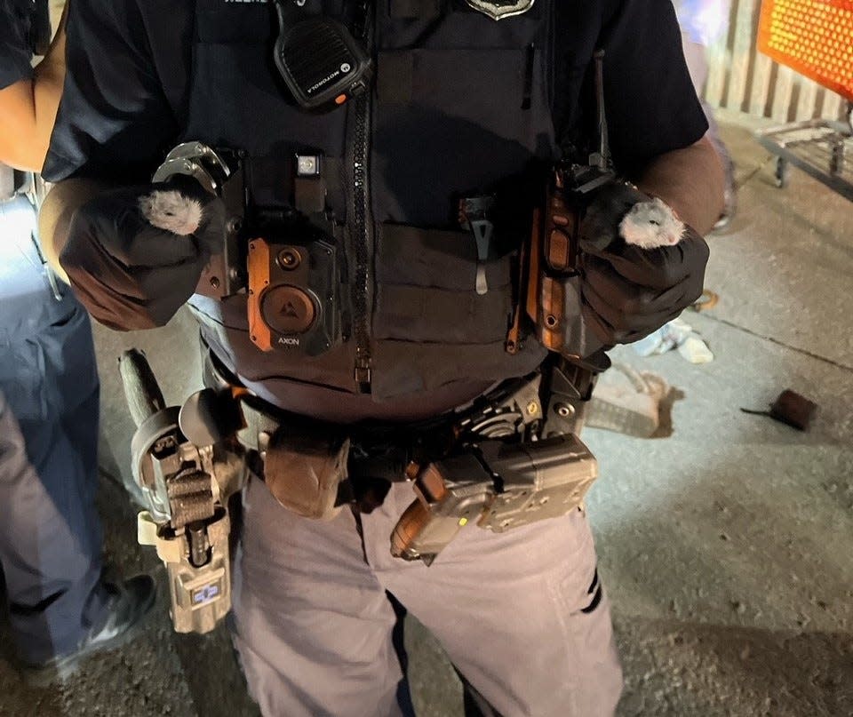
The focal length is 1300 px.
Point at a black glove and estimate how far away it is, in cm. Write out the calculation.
Pixel: (139, 254)
Endpoints: (77, 295), (219, 201)
Apparent size = √((219 - 77)² + (295 - 201)²) = 170 px
Physical size ≈ 13.5 cm
Distance from the camera = focal length · physical size / apparent size = 1300 · 13.5 / 170 = 103.2 cm
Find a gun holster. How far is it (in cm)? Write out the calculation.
Pixel: (185, 492)
Endpoints: (139, 354), (209, 631)
Apparent size = √((209 - 139)² + (631 - 354)²) = 286 px
Physical size ≈ 27.6 cm
Distance from the camera = focal length · physical size / apparent size = 1300 · 27.6 / 286 = 125.5 cm
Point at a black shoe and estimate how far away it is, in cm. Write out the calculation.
Pixel: (107, 633)
Endpoints: (30, 685), (155, 585)
Apparent size = √((155 - 30)² + (685 - 585)²) = 160 px
Physical size ≈ 21.5 cm
Distance from the camera = focal length · physical size / apparent size = 1300 · 21.5 / 160 = 174.7 cm
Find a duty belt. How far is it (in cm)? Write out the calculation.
Pixel: (434, 457)
Endpoints: (251, 462), (592, 457)
Apparent size = √((592 - 251)² + (462 - 457)²) = 341 px
Physical size ≈ 31.0 cm
Distance from the camera = focal length · physical size / apparent size = 1300 · 31.0 / 341 = 118.2 cm
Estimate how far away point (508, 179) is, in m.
1.091
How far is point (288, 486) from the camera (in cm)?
115.6
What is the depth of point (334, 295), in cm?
108.5
